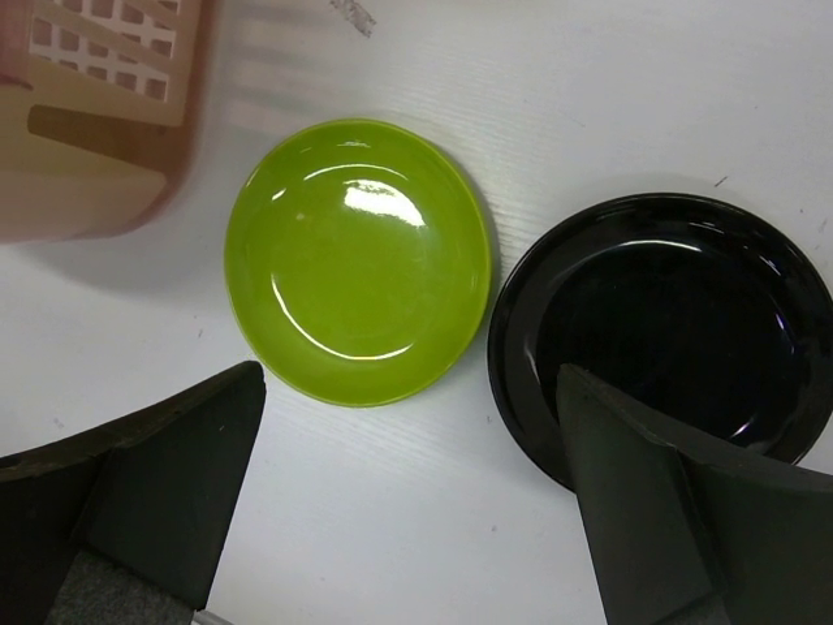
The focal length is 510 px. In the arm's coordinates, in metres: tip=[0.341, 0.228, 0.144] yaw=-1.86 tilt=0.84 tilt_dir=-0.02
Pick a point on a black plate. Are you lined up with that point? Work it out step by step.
Black plate: pixel (669, 293)
Where the gripper would land if lowered straight down: (481, 332)
Offset right in the picture: about 0.087 m
Offset up in the picture: about 0.020 m
Picture right, in the arm's axes = (cos(yaw), sin(yaw)) = (cos(-1.86), sin(-1.86)) = (-0.285, -0.958)
Picture up, in the arm's axes = (-sin(yaw), cos(yaw)) = (0.958, -0.285)
Move = offset right * picture right + offset up * picture up = 0.087 * (-0.285, -0.958) + 0.020 * (0.958, -0.285) = (-0.006, -0.089) m
Goal = tip + move = (0.341, 0.228) + (-0.006, -0.089) = (0.335, 0.139) m
Distance to move = sqrt((-0.006)^2 + (-0.089)^2) = 0.089 m
Lined up (within 0.02 m)? 0.089 >= 0.02, so no
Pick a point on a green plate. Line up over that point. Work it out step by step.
Green plate: pixel (359, 254)
Where the gripper would land if lowered straight down: (481, 332)
Offset right in the picture: about -0.068 m
Offset up in the picture: about 0.039 m
Picture right, in the arm's axes = (cos(yaw), sin(yaw)) = (cos(-1.86), sin(-1.86)) = (-0.285, -0.958)
Picture up, in the arm's axes = (-sin(yaw), cos(yaw)) = (0.958, -0.285)
Move = offset right * picture right + offset up * picture up = -0.068 * (-0.285, -0.958) + 0.039 * (0.958, -0.285) = (0.057, 0.054) m
Goal = tip + move = (0.341, 0.228) + (0.057, 0.054) = (0.398, 0.282) m
Distance to move = sqrt(0.057^2 + 0.054^2) = 0.079 m
Lined up already (within 0.02 m)? 0.079 >= 0.02, so no
